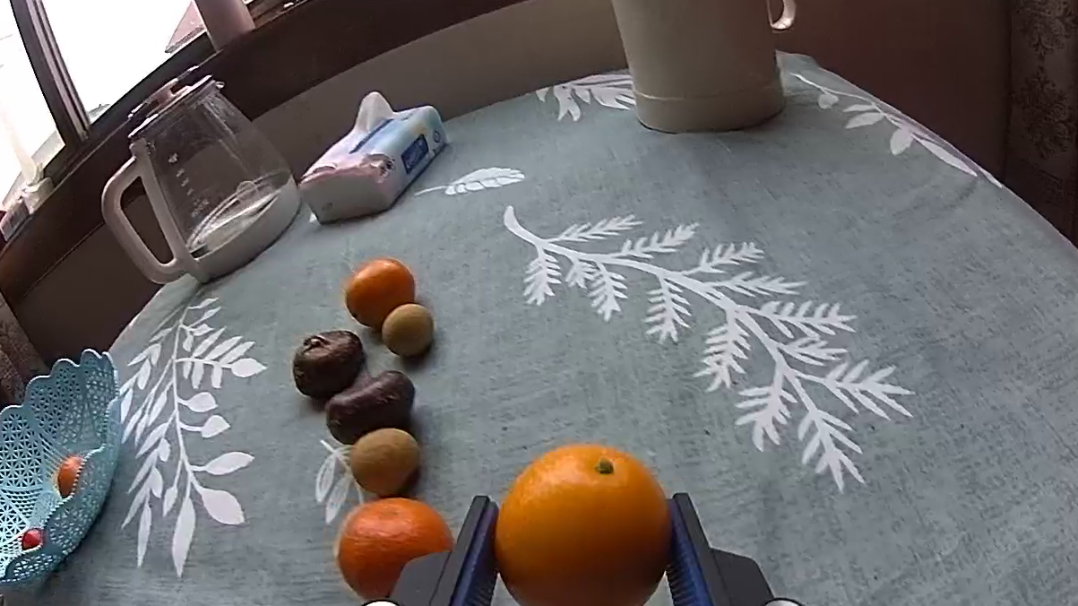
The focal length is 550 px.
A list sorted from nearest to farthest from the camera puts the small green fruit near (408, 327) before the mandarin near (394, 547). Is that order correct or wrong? Wrong
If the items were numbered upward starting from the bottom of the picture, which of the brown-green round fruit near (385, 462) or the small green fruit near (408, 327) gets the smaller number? The brown-green round fruit
